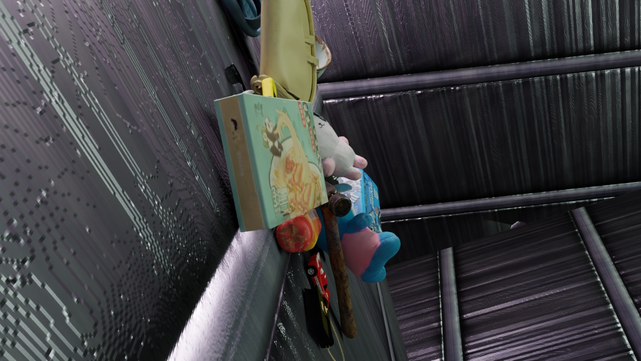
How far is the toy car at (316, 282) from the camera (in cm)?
75.5
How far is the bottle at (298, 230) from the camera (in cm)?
67.4
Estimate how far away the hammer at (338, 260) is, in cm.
80.1
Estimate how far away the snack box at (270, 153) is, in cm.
55.9
